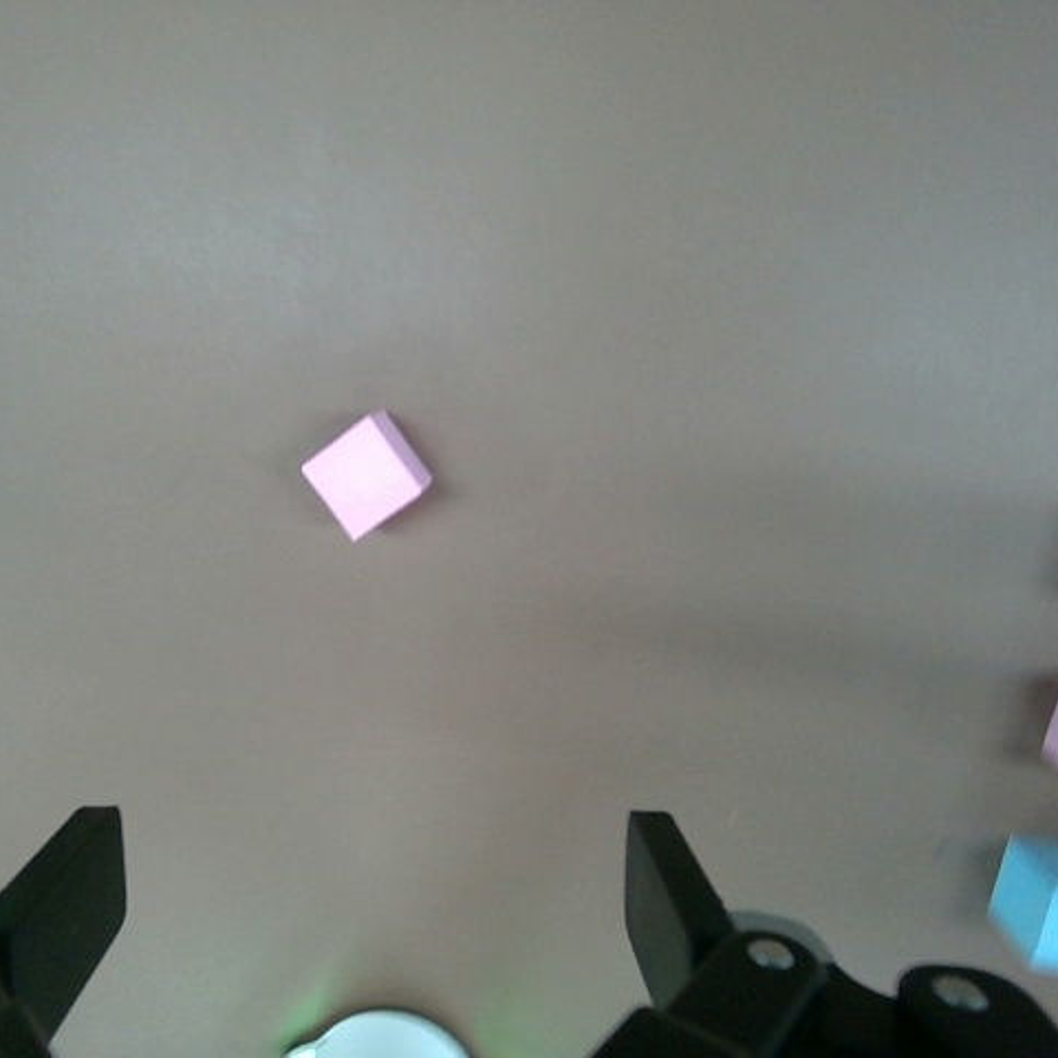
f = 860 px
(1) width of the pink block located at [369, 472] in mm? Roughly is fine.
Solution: Roughly 71 mm
